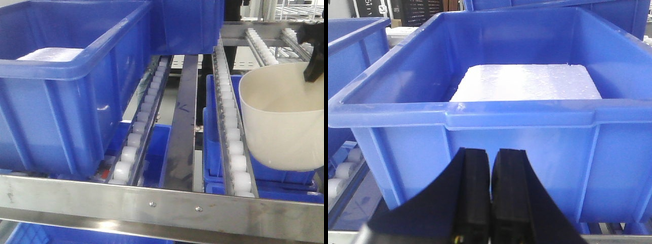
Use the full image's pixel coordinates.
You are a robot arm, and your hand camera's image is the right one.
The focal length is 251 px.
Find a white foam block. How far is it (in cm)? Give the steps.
Position in the image: (525, 81)
Edge pixels: (459, 83), (592, 80)
Apparent span = sqrt((592 - 459)^2 + (83 - 80)^2) = 133 px
True span: about 23.8 cm
Distance from the camera = focal length * true span / apparent span = 251 * 23.8 / 133 = 44.9 cm
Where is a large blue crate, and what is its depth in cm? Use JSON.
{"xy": [494, 117], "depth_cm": 20.4}
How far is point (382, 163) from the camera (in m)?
0.255
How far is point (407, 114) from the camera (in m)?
0.212
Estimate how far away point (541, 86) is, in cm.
43.6
